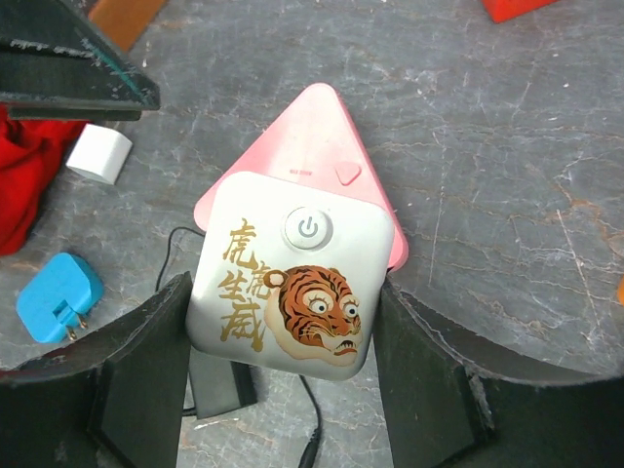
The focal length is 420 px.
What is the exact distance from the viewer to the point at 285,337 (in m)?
0.121

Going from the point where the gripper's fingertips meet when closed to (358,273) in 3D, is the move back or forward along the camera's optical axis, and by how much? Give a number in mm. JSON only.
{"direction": "back", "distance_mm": 26}

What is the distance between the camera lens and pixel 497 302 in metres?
0.266

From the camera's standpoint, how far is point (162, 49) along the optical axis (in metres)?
0.406

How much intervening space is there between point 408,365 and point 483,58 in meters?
0.289

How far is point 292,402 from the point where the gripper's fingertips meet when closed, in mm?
158

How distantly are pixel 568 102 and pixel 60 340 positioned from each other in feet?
1.369

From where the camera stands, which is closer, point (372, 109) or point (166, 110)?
point (372, 109)

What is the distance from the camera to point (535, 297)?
26.2cm

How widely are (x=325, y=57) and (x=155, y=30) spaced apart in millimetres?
189

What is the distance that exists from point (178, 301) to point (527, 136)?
0.882ft

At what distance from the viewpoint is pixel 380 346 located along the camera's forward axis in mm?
135

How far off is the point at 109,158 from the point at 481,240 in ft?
0.989

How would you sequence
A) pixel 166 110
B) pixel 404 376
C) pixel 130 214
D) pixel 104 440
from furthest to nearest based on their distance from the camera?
pixel 166 110
pixel 130 214
pixel 404 376
pixel 104 440

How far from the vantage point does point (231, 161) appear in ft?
1.134

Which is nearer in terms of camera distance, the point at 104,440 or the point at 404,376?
the point at 104,440

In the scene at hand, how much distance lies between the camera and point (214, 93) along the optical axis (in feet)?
1.223

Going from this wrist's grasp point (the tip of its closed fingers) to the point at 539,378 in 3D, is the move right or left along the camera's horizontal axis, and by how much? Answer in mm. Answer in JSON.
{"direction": "right", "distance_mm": 43}

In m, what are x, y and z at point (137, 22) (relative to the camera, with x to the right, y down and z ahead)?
(-0.175, -0.212, 0.413)

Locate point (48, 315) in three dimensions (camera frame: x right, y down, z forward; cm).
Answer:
(-21.1, 6.5, 32.4)

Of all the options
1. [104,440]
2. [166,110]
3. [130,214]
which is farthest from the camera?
[166,110]

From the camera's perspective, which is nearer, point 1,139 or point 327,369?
point 327,369

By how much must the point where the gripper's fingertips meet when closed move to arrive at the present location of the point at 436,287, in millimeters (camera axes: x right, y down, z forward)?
(90, 17, 128)

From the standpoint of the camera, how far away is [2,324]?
1.155 ft

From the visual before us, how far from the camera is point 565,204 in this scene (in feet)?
0.901

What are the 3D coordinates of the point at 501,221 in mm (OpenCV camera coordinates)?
(123, -8, 281)

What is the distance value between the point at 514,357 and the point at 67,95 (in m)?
0.203
